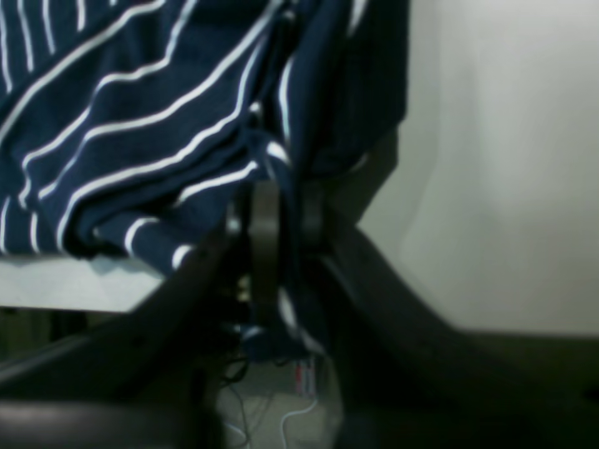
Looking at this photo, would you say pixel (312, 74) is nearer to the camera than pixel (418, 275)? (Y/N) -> Y.
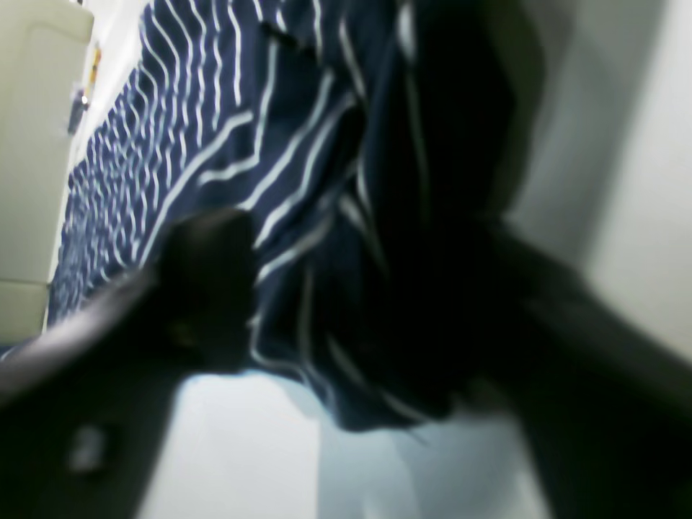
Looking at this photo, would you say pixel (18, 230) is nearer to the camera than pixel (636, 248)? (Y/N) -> N.
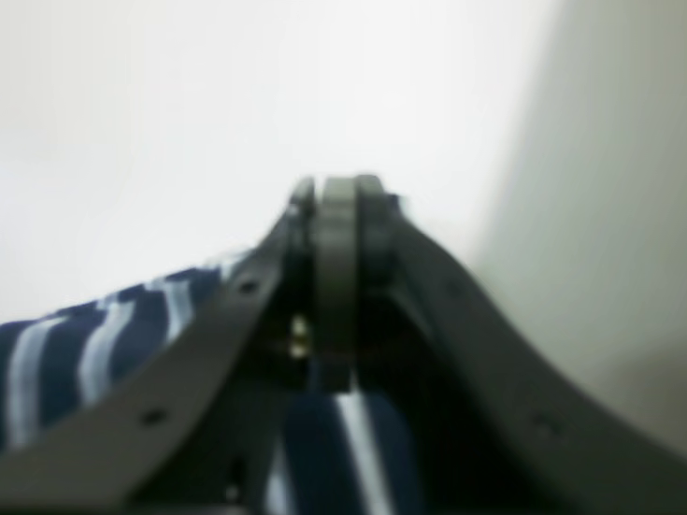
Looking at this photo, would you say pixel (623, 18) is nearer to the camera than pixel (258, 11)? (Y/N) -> Y.
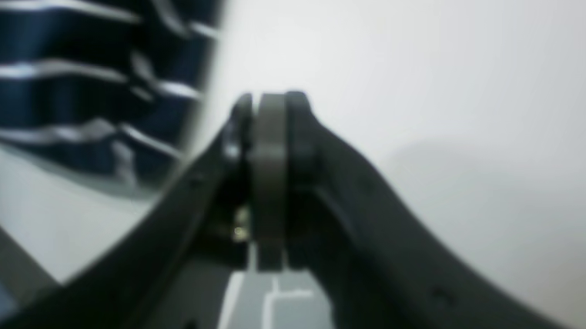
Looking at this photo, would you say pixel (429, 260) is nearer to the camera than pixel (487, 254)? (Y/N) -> Y.
